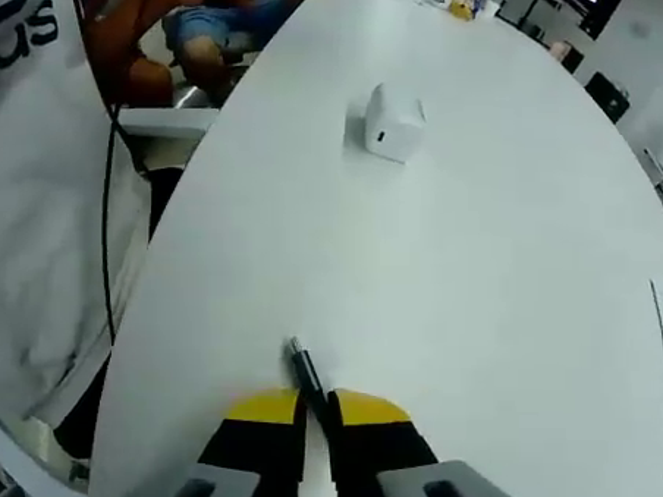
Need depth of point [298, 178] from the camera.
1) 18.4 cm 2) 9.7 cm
1) 18.4 cm

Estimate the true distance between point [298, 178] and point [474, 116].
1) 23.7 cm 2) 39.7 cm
1) 23.7 cm

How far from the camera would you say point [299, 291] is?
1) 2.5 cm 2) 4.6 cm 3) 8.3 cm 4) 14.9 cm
4) 14.9 cm

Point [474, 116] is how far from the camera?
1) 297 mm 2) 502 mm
1) 297 mm

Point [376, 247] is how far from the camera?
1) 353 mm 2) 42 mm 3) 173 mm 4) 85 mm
3) 173 mm

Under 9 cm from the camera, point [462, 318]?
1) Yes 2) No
2) No

